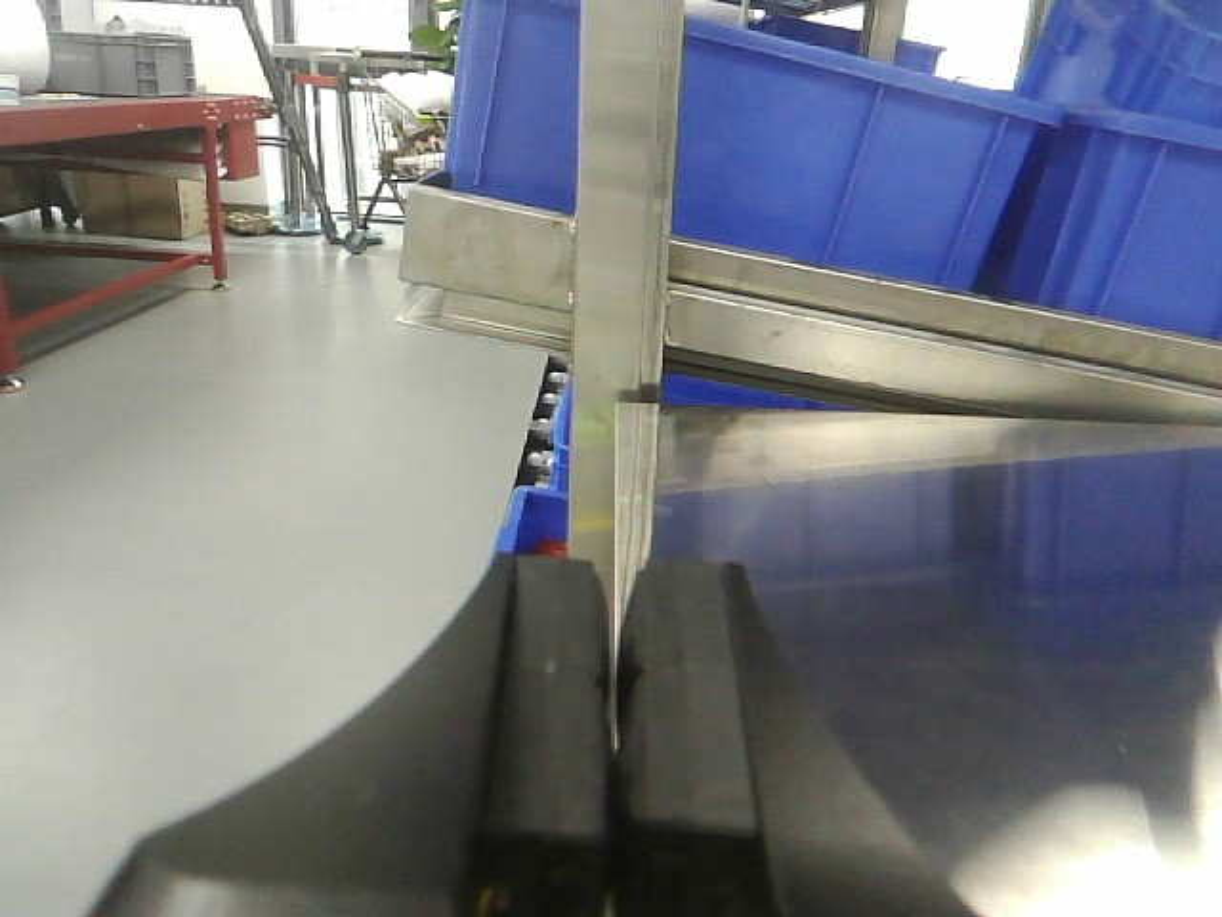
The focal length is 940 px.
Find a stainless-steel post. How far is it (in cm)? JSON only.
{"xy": [631, 39], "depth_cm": 56.2}
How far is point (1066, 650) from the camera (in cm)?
37.4
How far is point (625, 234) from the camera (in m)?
0.60
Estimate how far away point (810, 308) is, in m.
0.66
